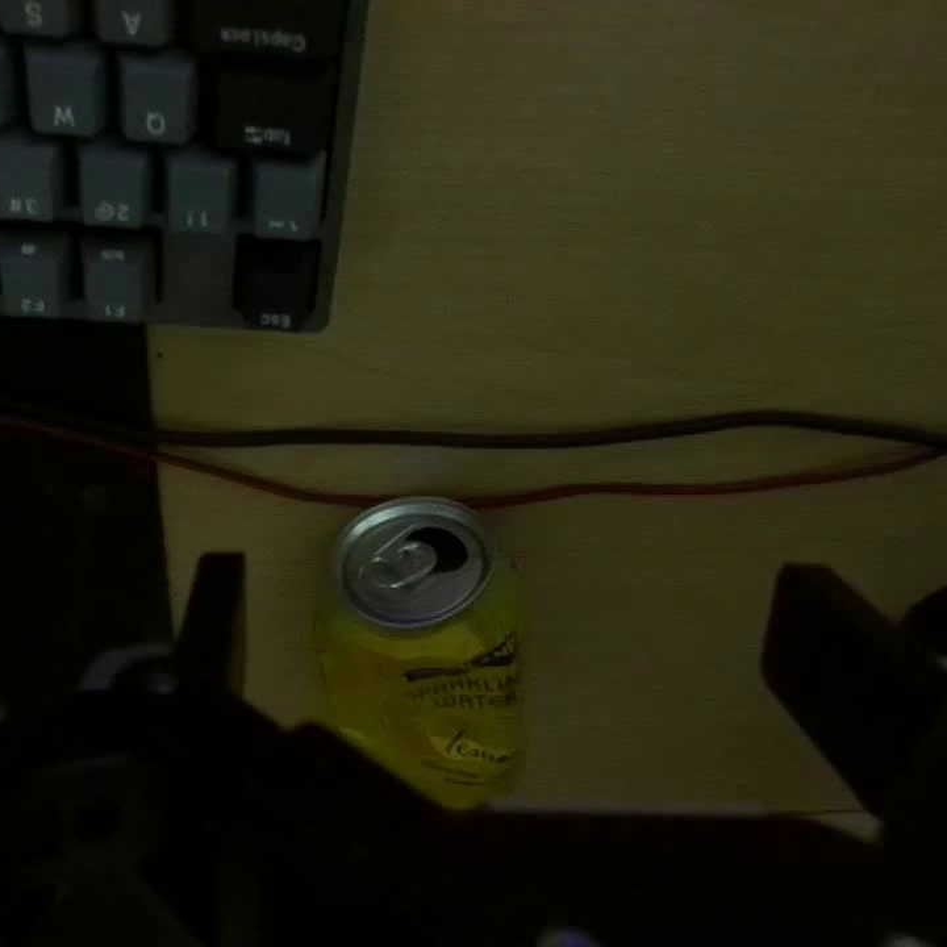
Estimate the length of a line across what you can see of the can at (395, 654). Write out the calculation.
True size ≈ 6.8 cm
Edges: (316, 656), (521, 651)
Size in pixels = sqrt((521 - 316)^2 + (656 - 651)^2) = 205 px
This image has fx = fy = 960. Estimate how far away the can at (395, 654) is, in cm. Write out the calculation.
Distance = focal length * true size / size in pixels = 960 * 6.8 / 205 = 31.8 cm
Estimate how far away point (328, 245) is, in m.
0.25
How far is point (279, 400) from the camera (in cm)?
29.9
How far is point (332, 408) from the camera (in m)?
0.30
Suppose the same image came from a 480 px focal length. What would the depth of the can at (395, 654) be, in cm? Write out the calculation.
Distance = focal length * true size / size in pixels = 480 * 6.8 / 205 = 15.9 cm
